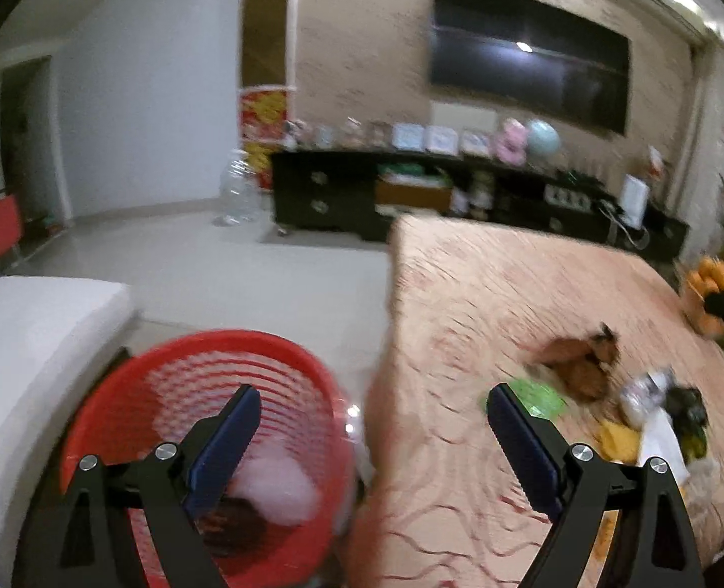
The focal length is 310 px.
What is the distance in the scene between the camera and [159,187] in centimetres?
191.4

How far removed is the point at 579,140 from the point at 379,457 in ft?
6.557

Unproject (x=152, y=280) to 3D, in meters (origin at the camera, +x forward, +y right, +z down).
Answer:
(1.206, -0.970, -0.073)

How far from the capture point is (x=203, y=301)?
3.514 ft

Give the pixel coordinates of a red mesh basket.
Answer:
(125, 399)

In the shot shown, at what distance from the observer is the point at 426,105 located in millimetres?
1449

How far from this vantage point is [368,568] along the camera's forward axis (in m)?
0.140

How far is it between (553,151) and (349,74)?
1147 millimetres

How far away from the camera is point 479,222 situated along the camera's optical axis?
1513mm

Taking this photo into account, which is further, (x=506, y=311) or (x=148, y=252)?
(x=148, y=252)

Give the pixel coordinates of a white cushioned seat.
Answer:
[31,349]

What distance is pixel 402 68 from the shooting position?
1.352 m

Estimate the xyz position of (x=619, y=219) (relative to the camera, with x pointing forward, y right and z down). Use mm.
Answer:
(1124, 1281, -394)

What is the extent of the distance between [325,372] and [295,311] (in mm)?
858

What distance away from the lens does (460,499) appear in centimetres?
17.7

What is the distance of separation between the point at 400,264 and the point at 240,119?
5.625ft

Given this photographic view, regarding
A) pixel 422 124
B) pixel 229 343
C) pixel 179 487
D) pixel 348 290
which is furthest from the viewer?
pixel 422 124

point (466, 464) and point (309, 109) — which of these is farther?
point (309, 109)

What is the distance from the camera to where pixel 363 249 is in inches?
55.52
